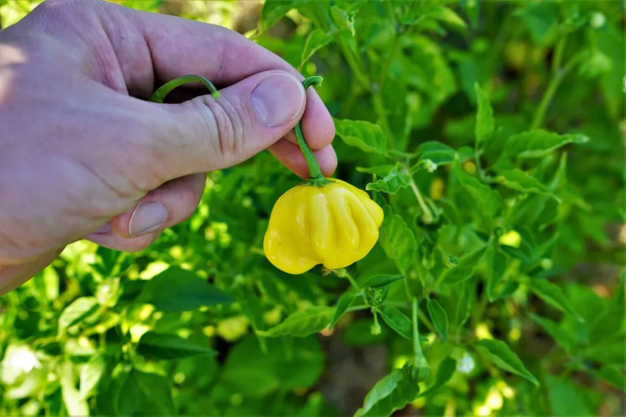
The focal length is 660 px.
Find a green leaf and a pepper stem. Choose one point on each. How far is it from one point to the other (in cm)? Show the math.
Green leaf: at (268, 368), depth ≈ 41.6 cm
Pepper stem: at (304, 146), depth ≈ 27.3 cm
Difference in the image plane ≈ 12.9 cm
Depth difference = 41.6 - 27.3 = 14.3 cm
Total distance = √(difference in the image plane² + depth difference²) = √(12.9² + 14.3²) = 19.3 cm
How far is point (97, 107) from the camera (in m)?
0.242
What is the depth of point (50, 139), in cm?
23.8
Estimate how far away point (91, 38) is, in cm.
26.5
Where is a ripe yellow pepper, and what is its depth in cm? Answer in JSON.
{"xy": [321, 221], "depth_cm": 26.4}
